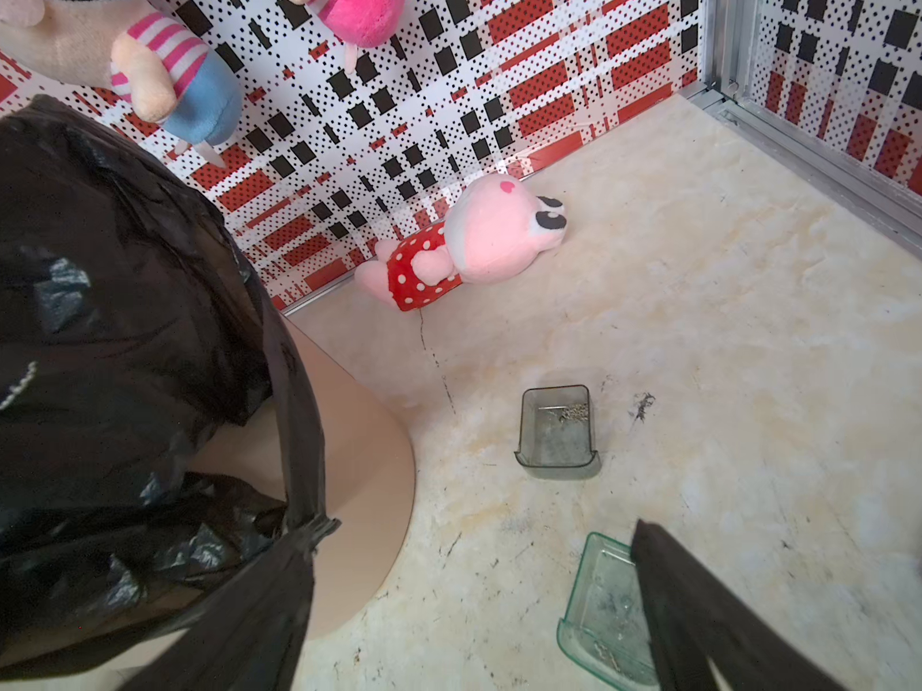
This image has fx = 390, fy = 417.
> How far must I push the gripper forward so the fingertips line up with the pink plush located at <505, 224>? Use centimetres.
Still 28.6 cm.
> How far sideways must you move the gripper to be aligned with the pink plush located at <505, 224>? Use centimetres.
Close to 2.9 cm to the right.
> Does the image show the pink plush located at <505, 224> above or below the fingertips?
The pink plush located at <505, 224> appears above the fingertips in the image.
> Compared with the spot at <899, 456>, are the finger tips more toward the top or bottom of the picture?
The finger tips are nearer the bottom of the picture than the spot at <899, 456>.
